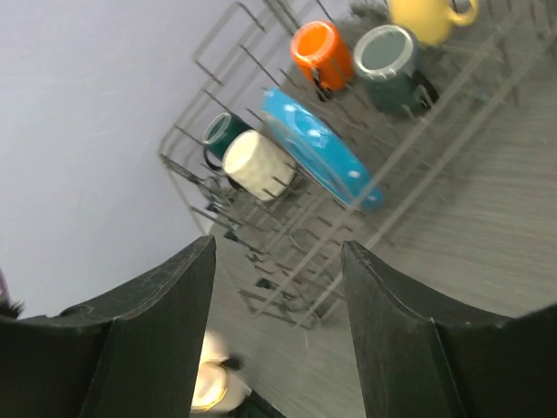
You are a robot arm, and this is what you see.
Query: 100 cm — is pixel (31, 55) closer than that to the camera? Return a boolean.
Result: true
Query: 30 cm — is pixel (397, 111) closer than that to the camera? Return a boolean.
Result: false
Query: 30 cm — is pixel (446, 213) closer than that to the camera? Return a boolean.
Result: false
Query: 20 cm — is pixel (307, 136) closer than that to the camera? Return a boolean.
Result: false
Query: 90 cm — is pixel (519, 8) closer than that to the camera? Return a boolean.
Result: true
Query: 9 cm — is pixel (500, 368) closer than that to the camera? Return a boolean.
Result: true
